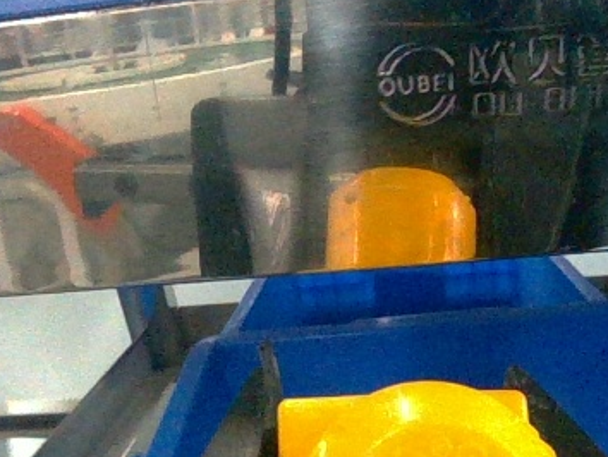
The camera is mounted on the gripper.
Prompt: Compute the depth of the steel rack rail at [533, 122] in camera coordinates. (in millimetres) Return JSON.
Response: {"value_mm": 136}

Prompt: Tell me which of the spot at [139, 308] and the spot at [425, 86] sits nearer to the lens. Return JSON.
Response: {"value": "spot at [425, 86]"}

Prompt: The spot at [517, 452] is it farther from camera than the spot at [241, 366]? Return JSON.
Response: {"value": false}

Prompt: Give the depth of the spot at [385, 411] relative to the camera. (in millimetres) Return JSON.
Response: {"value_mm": 73}

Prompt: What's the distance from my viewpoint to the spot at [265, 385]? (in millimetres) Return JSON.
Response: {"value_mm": 92}

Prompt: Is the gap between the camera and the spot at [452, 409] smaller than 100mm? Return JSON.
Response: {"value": true}

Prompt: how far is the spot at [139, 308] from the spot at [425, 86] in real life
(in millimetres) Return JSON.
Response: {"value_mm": 842}

